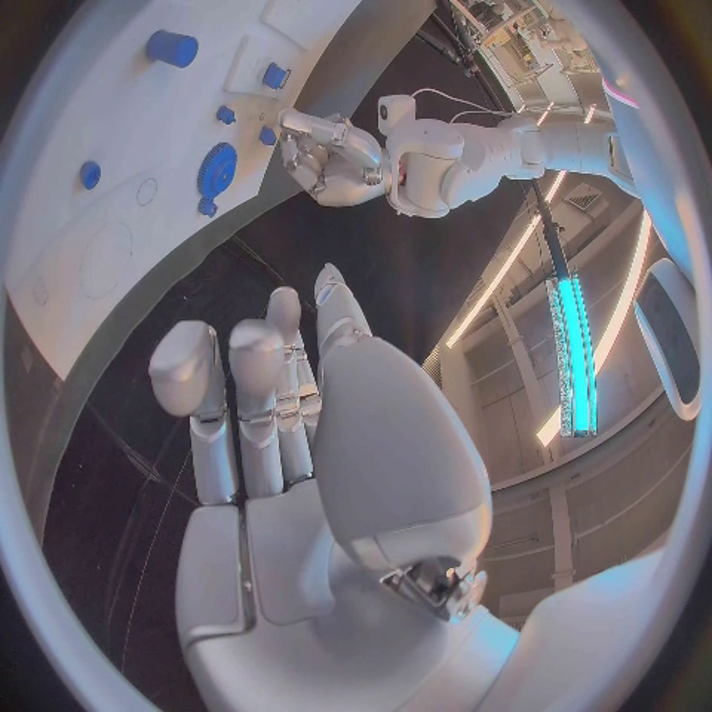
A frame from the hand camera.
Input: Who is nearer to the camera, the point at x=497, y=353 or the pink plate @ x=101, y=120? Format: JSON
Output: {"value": null}
